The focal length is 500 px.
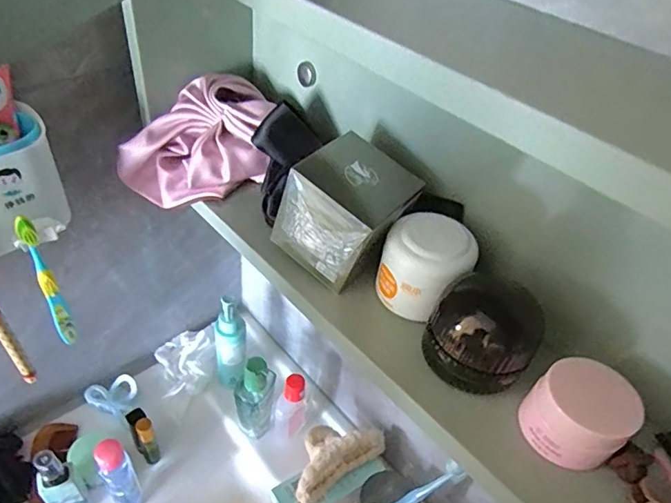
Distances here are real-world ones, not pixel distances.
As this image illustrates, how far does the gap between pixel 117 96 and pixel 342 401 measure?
17.20 inches

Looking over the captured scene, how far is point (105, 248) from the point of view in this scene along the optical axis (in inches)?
20.81

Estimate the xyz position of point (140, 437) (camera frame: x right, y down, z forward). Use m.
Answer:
(-0.224, 0.214, 0.537)

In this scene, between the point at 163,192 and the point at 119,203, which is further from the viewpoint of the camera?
the point at 119,203

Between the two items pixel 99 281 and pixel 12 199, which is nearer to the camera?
pixel 12 199

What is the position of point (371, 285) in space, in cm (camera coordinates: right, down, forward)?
(2.4, 2.5, 35.3)

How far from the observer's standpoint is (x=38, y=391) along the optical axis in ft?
1.85

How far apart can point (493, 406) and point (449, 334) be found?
0.211 feet

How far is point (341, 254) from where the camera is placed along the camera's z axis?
33.6cm

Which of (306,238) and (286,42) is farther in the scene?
(286,42)

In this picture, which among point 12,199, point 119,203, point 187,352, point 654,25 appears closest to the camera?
point 654,25

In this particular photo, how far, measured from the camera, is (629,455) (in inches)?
10.93

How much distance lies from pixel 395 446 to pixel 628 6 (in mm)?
470

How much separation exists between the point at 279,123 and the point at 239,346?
0.31m

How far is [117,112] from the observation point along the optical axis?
45.7 cm

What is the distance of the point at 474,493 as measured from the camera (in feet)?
1.69

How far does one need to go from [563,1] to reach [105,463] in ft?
1.73

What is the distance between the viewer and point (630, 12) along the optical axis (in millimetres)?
268

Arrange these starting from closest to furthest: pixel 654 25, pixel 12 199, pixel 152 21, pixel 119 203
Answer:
pixel 654 25 → pixel 12 199 → pixel 152 21 → pixel 119 203

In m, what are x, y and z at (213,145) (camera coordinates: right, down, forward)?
(-0.103, -0.087, 0.418)

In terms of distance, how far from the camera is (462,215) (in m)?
0.36

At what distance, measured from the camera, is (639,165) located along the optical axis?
19.5cm

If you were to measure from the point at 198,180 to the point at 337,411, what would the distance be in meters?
0.38
